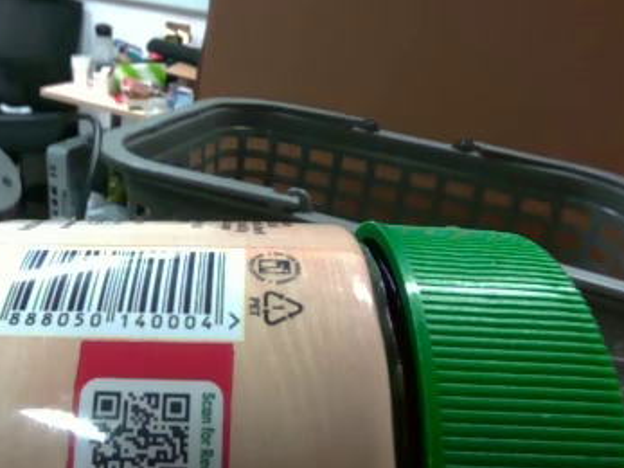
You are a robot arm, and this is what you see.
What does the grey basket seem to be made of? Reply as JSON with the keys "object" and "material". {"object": "grey basket", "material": "plastic"}
Distance of the surface at (517, 256) from the lens in mm? Format: JSON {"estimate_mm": 81}
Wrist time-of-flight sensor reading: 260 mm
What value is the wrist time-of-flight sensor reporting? 260 mm
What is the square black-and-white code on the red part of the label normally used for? It is normally scanned with a phone or reader to open a link or get information.
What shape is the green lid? The green lid is round, like a short cylinder with ridges around its side.
